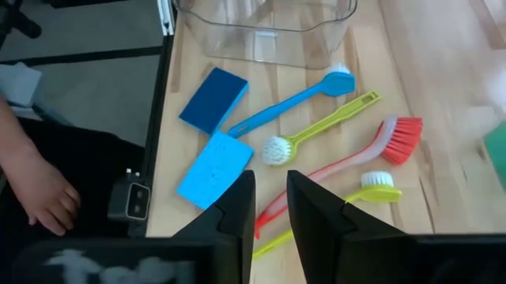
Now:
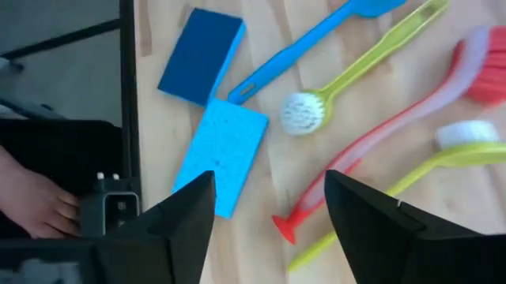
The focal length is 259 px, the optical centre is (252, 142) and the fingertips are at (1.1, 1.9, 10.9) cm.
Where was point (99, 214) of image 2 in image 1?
[125, 197]
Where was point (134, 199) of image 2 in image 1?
[147, 192]
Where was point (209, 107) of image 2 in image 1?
[214, 136]
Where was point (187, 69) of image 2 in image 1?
[203, 108]
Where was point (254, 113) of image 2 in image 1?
[244, 146]
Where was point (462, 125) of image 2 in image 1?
[376, 173]
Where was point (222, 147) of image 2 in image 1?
[218, 165]
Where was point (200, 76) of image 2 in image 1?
[211, 114]
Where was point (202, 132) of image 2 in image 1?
[206, 153]
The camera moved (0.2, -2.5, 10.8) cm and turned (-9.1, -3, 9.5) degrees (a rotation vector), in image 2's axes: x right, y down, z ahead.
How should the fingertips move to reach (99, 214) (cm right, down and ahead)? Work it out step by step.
Match in image 1: (125, 197)
Lens distortion: small
Corrected for the turn = (125, 197) rotated by (9.1, 3, -9.5) degrees = (151, 172)
Parallax in x = 151 - 99 = 52 px
Pixels from centre = 151 - 252 = -101 px
Depth = (focal length · move right - pixels from centre · move ahead) / parallax = (259 · 0.2 - (-101) · 10.8) / 52 = (51.8 - (-1090.8)) / 52 = 1142.6 / 52 = 22.0 cm
Right of the camera ≈ -13.2 cm
Down from the camera ≈ 6.2 cm
Offset = (right, down, depth) - fingertips = (-13.2, 6.2, 22.0) - (1.1, 1.9, 10.9) = (-14.3, 4.3, 11.1) cm
If I closed now, would that point be between the fingertips? no
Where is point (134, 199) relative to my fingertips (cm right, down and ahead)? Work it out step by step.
Match in image 1: (147, 192)
Lens distortion: small
Corrected for the turn = (147, 192) rotated by (9.1, 3, -9.5) degrees = (170, 165)
Parallax in x = 170 - 134 = 36 px
Pixels from centre = 170 - 252 = -82 px
Depth = (focal length · move right - pixels from centre · move ahead) / parallax = (259 · 0.2 - (-82) · 10.8) / 36 = (51.8 - (-885.6)) / 36 = 937.4 / 36 = 26.0 cm
Right of the camera = (x - centre x) · depth / focal length = (134 - 252) · 26.0 / 259 = -11.8 cm
Down from the camera = (y - centre y) · depth / focal length = (199 - 142) · 26.0 / 259 = 5.7 cm
Offset = (right, down, depth) - fingertips = (-11.8, 5.7, 26.0) - (1.1, 1.9, 10.9) = (-12.9, 3.8, 15.1) cm
If I closed now, would that point be between the fingertips? no
